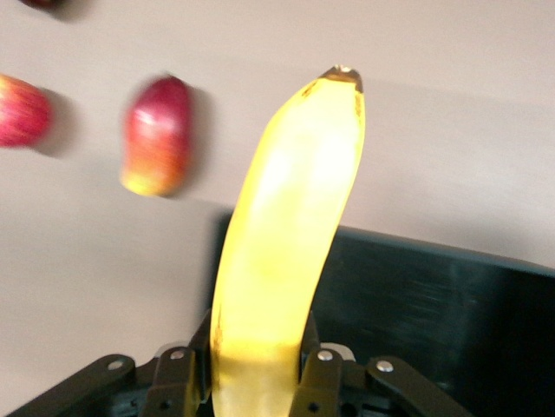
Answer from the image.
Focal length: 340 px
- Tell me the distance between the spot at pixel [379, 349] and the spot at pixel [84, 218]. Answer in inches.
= 14.4
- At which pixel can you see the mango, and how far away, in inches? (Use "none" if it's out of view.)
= [156, 135], 12.2 inches
